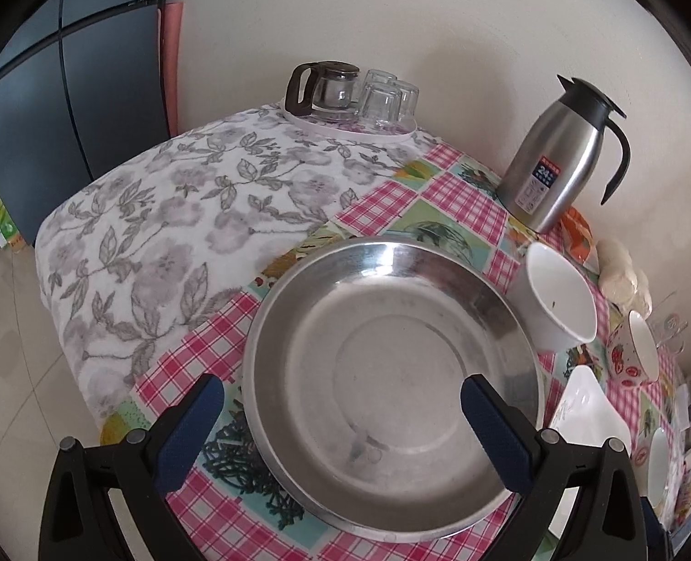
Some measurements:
Need to know if pixel (255, 404) is further from the camera than pixel (178, 122).

no

What distance is the table at (388, 201) from the camera at?

In this image, the depth of the table at (388, 201) is roughly 33.3 cm.

is the camera less than 30 cm away from pixel (397, 345)

yes

How far is pixel (148, 300) from me, looking through this camera?

From the viewpoint of this photo, pixel (148, 300) is 19.9 cm away.

